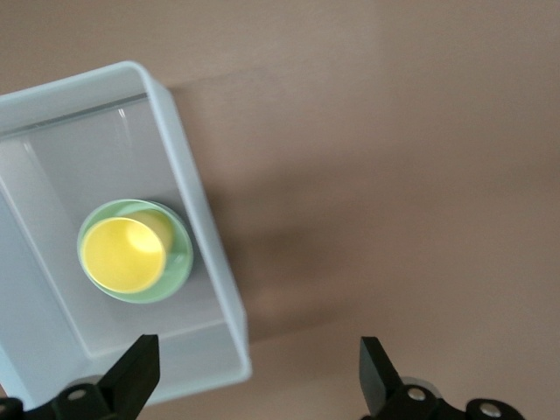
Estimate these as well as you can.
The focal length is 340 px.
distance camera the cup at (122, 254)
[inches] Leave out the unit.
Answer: 13.4
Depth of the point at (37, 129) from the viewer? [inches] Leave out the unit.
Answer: 14.6
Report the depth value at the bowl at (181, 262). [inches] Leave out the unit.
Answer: 14.9
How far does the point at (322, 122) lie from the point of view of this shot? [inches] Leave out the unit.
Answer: 15.3
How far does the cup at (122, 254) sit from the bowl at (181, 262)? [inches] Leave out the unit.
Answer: 2.5
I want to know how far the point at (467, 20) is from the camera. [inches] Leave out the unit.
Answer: 14.5
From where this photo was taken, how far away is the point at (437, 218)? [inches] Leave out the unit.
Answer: 16.8
